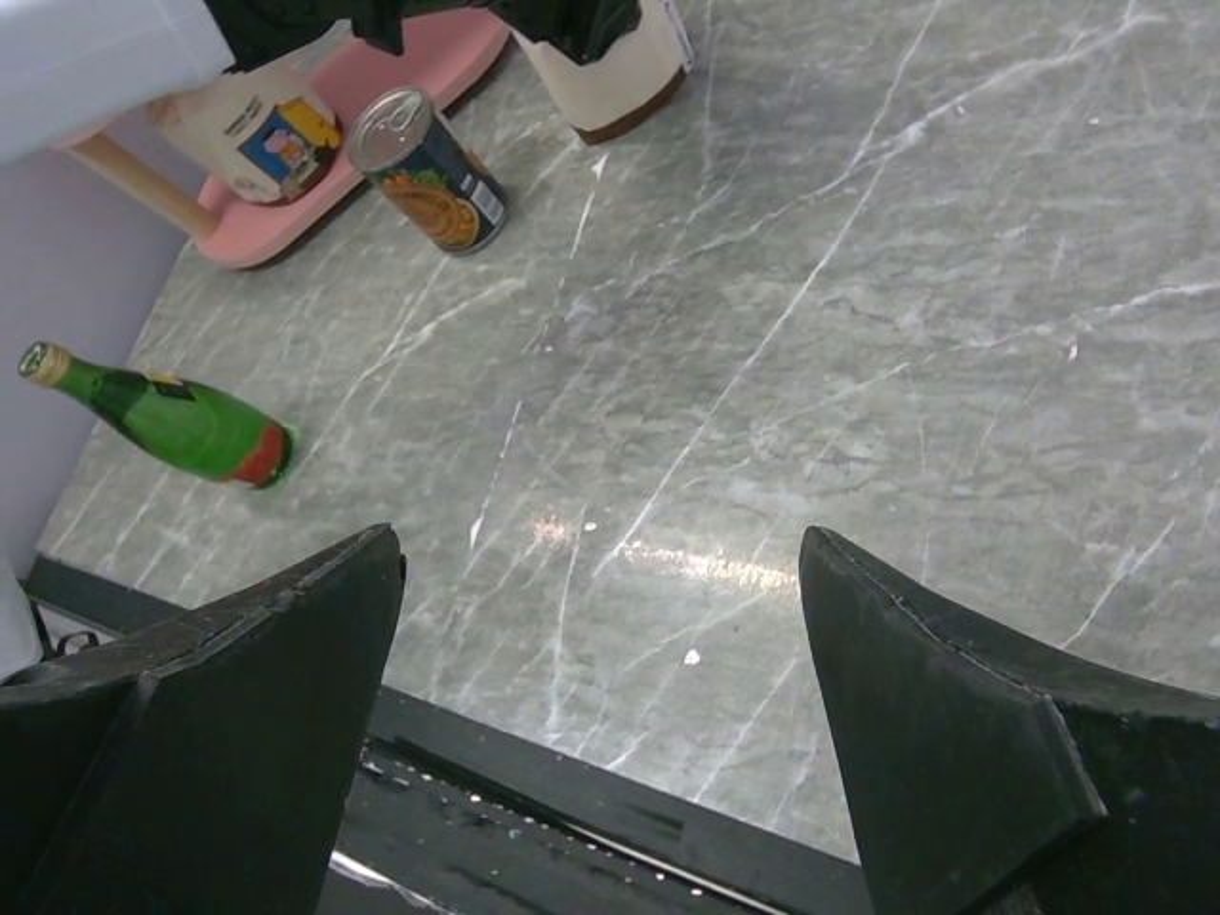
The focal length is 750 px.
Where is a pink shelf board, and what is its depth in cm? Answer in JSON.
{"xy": [454, 46], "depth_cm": 68.6}
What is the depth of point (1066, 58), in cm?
46.1
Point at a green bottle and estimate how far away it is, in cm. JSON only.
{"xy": [193, 427], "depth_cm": 53.9}
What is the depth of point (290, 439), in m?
0.622
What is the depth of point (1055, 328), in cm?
40.5
